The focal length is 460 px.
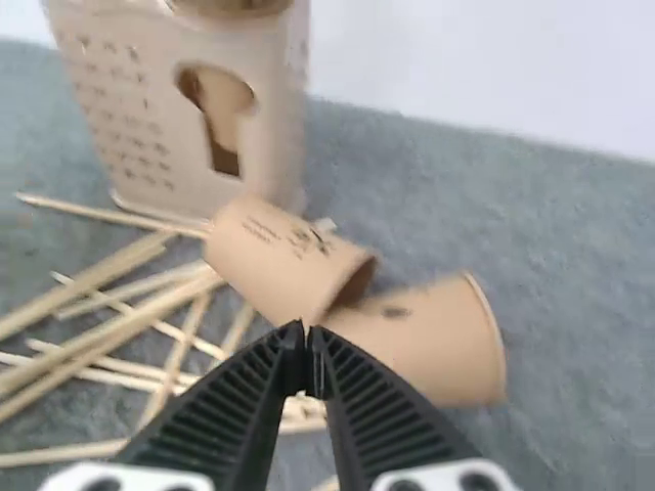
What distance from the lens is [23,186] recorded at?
345 mm

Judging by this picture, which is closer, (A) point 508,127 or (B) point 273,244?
(B) point 273,244

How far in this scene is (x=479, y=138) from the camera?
1.487 ft

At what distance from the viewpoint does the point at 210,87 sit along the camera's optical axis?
275mm

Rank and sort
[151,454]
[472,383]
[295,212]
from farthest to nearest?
[295,212], [472,383], [151,454]

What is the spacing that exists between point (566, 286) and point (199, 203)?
27.5 centimetres

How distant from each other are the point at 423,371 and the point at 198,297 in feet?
0.497

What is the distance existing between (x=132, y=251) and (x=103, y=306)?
4.6 centimetres

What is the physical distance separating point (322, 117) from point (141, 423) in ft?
1.019

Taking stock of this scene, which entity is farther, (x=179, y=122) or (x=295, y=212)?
(x=295, y=212)

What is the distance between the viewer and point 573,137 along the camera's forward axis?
0.476 m

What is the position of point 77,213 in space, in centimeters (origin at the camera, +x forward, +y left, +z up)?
(33.4, 18.7, 2.4)

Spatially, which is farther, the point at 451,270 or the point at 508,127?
the point at 508,127

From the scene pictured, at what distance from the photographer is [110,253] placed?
0.315 m

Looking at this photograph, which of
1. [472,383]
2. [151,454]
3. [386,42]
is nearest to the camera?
[151,454]

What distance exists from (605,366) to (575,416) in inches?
1.79

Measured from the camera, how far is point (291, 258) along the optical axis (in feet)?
0.818

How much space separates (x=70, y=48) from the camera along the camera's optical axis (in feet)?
0.874

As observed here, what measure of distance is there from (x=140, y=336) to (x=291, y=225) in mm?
114

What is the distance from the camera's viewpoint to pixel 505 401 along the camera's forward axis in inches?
10.79

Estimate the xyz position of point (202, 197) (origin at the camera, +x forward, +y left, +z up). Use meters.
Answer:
(0.338, 0.099, 0.035)

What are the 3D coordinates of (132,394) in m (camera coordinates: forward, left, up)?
(0.255, 0.113, -0.082)

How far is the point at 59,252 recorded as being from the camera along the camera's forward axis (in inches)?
12.22
